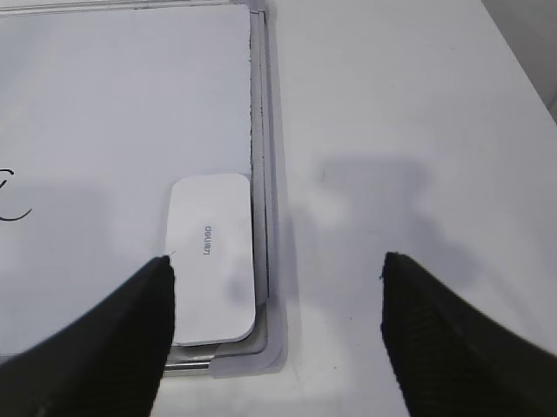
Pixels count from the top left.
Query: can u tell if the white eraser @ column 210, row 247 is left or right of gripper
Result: Left.
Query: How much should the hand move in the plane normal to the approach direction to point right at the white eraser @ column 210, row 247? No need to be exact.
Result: Left by 0.04 m; down by 0.08 m.
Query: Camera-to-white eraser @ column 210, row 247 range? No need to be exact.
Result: 0.29 m.
